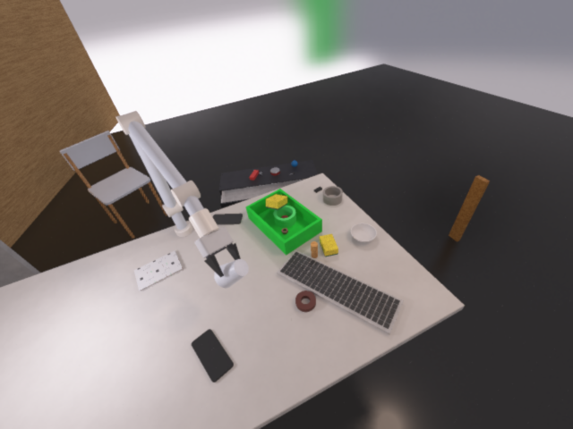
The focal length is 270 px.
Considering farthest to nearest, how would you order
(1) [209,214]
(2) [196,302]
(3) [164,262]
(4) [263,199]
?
(4) [263,199]
(3) [164,262]
(2) [196,302]
(1) [209,214]

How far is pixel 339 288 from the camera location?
943 millimetres

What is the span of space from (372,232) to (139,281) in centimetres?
96.1

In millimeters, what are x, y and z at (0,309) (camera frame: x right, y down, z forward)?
(-1108, 369, 1035)

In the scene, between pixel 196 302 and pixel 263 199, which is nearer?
pixel 196 302

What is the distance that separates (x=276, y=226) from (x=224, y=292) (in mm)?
375

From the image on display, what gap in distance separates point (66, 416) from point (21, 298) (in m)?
0.592

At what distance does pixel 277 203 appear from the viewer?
1169 millimetres

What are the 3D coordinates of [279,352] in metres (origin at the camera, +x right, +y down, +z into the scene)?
(-0.021, 0.424, 0.819)

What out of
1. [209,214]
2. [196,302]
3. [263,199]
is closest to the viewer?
[209,214]

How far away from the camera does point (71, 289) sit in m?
1.075

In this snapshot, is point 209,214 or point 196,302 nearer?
point 209,214

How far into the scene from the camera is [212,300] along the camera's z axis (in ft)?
3.195

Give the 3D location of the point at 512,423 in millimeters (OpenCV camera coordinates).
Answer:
(1133, 1048, 1339)

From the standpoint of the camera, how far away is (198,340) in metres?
0.864

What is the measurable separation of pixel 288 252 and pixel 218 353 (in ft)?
1.453

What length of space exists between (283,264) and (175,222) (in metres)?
0.526

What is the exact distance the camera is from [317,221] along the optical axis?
111.7 centimetres

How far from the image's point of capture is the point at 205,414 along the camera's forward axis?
72.1 cm

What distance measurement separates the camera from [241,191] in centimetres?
237.3

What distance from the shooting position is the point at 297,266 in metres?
1.027

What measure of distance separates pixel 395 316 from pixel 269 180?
166.7 centimetres

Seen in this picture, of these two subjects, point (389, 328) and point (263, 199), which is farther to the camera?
point (263, 199)
